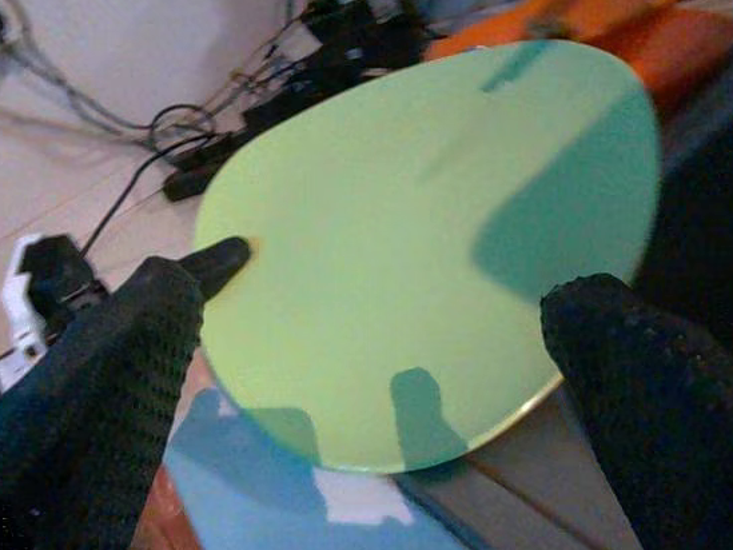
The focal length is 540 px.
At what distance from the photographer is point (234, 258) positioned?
10.97 inches

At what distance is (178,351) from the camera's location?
0.09 meters

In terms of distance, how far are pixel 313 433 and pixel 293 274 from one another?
0.09 m

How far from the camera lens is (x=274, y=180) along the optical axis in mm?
305

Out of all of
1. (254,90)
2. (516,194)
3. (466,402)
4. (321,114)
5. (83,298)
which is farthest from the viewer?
(254,90)

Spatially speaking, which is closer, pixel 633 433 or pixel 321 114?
pixel 633 433

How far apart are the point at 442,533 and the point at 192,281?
12.2 centimetres

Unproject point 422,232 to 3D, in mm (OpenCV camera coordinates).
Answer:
(24, -19, 235)

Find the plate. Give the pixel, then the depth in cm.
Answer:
(425,260), 22.4 cm

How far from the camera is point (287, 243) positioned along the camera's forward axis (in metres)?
0.28

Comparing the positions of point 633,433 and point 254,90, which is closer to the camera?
point 633,433

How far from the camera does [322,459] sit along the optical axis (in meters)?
0.20

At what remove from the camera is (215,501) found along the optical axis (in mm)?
223

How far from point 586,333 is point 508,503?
3.81 inches

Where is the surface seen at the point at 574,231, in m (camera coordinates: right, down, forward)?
(0.076, -0.016, 0.196)

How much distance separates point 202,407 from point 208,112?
581 mm

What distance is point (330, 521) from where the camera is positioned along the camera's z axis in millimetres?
190

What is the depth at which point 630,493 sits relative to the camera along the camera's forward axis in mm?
78
